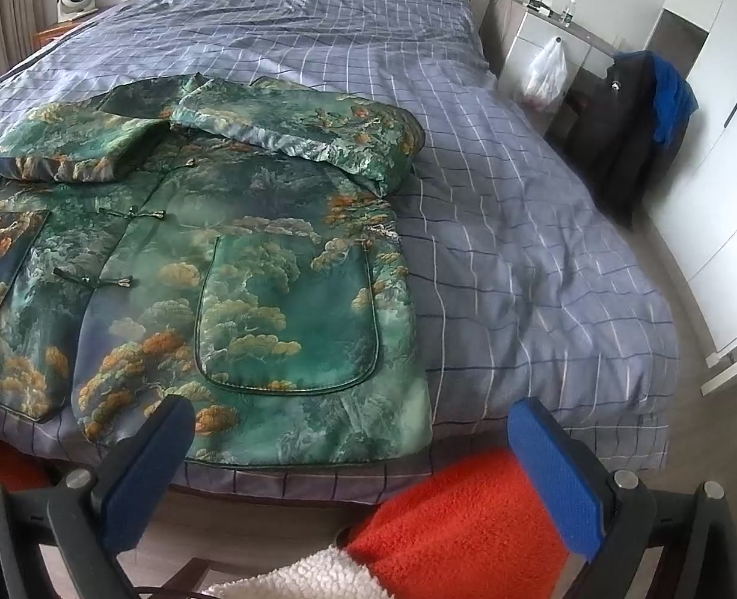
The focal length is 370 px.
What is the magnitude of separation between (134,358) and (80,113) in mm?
409

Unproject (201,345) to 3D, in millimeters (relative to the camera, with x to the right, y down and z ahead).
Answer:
(-109, 31, 226)

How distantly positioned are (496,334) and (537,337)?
1.76 inches

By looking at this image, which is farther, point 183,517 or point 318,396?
point 183,517

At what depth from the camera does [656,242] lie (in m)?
1.54

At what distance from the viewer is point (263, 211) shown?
0.32 meters

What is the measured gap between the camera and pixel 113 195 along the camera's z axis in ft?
1.00

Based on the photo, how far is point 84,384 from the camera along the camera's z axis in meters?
0.19

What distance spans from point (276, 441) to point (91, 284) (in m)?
0.19

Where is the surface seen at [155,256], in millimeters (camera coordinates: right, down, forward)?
(-172, -34, 266)

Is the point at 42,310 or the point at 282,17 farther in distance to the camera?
the point at 282,17

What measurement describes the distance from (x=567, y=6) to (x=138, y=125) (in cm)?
209.0

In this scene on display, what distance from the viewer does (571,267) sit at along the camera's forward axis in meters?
0.41

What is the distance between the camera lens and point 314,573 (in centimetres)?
18.2

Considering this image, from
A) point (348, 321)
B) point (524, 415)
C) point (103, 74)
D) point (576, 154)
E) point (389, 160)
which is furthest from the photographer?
point (576, 154)

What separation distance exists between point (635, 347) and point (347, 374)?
31.8cm

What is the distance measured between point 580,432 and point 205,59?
918mm

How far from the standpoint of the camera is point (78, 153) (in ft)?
1.03

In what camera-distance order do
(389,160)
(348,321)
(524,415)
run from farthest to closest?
(389,160) > (348,321) > (524,415)

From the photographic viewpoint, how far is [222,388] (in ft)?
0.71

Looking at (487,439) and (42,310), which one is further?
(487,439)

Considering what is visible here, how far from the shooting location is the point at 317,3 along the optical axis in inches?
42.62

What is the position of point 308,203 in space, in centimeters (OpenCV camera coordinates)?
(-5.7, -9.1, 34.2)
